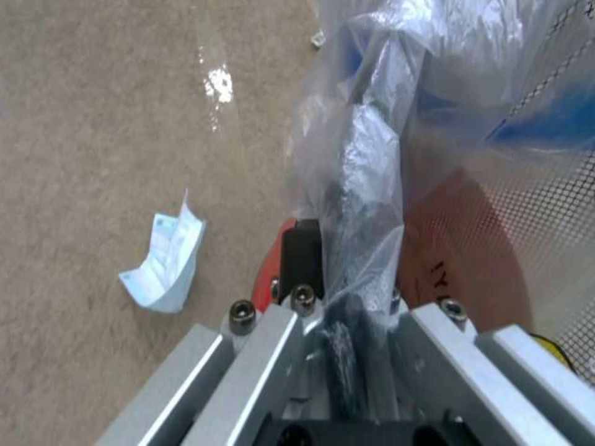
Q1. how far between the point at (543,256) and the small folded slip located at (164,261)
A. 37.9 centimeters
B. 82.6 centimeters
C. 17.4 centimeters
A1. A

Q2. What's the range from the camera to the small folded slip located at (164,261)?
A. 27.3 centimeters
B. 38.4 centimeters
A2. B

Q3. What's the camera depth reading for the point at (197,255)?
A. 25.0 centimeters
B. 40.8 centimeters
A3. B

Q4. How far away from the viewer does the point at (231,150) sit?
A. 86.9 centimeters
B. 45.2 centimeters
A4. B

